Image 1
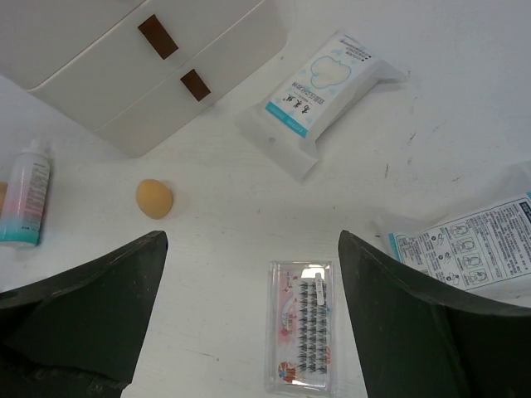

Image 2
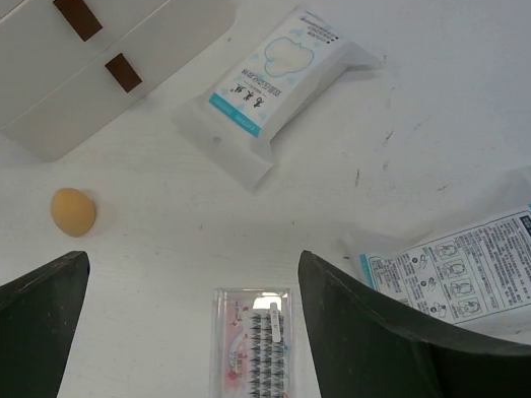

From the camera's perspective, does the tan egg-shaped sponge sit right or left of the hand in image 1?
left
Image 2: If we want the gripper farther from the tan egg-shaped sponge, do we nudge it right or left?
right
